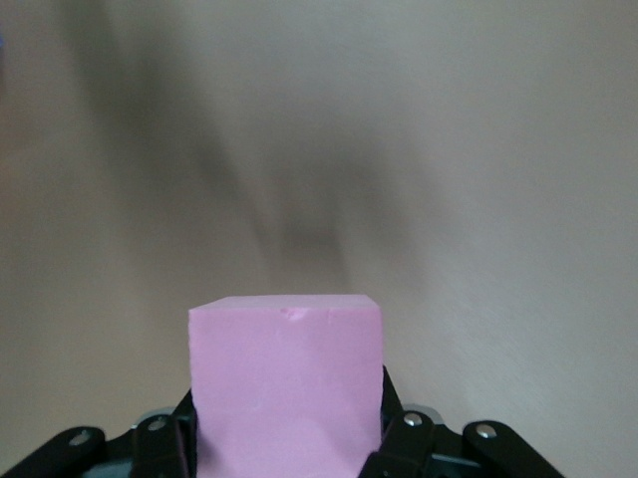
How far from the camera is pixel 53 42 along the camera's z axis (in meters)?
0.36

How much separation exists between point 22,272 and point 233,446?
0.37m

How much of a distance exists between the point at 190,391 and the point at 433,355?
0.689 ft

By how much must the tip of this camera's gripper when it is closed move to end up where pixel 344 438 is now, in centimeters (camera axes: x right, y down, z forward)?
(1.8, 0.0, -4.7)

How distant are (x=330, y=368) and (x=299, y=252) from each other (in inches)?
7.91

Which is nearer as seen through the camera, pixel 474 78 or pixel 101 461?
pixel 101 461

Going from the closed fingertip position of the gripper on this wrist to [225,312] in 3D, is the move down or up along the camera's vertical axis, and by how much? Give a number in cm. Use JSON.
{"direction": "up", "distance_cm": 3.8}

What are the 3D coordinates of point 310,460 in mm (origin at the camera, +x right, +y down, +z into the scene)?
(-3, 67, 116)

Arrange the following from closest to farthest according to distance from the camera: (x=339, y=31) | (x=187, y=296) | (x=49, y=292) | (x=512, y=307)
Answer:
(x=512, y=307) → (x=339, y=31) → (x=187, y=296) → (x=49, y=292)

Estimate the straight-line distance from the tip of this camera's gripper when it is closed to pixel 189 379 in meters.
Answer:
0.21

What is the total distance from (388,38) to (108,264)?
310 mm

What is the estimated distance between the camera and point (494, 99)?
0.28 meters

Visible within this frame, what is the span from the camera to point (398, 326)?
0.30m

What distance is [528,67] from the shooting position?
272 mm

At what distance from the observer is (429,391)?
0.968 feet

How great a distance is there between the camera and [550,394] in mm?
276

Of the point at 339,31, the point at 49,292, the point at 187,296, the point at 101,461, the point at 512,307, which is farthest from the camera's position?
the point at 49,292

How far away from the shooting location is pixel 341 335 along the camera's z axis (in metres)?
0.12

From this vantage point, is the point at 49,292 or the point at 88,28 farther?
the point at 49,292

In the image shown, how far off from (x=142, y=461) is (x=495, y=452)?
3.41 inches

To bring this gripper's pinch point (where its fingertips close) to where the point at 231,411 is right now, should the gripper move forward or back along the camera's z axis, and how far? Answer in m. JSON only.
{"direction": "back", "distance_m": 0.046}

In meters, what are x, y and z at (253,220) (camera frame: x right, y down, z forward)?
(-0.056, -0.017, 0.322)

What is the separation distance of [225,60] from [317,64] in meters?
0.08

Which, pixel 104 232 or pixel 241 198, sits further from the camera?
pixel 104 232

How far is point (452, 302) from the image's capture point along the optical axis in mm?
289

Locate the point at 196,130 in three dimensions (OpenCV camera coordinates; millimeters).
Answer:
(-107, -94, 330)

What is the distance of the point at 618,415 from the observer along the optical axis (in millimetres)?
267
